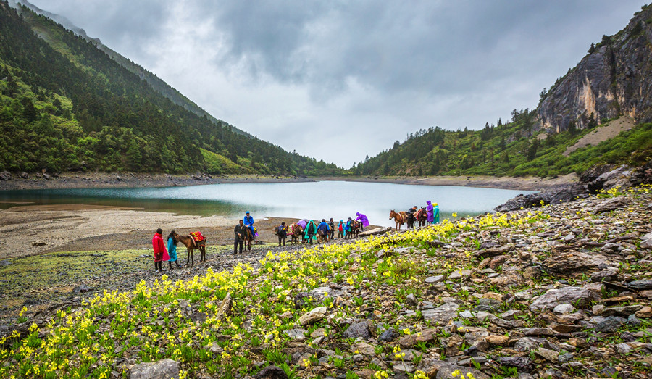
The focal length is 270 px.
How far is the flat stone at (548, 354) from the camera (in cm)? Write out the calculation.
Opposite edges: (535, 351), (558, 358)
Real size ≈ 36.6 cm
Apparent size = √((558 - 535)² + (358 - 351)²) = 24 px
Depth = focal length · real size / apparent size = 270 · 36.6 / 24 = 411.8 cm
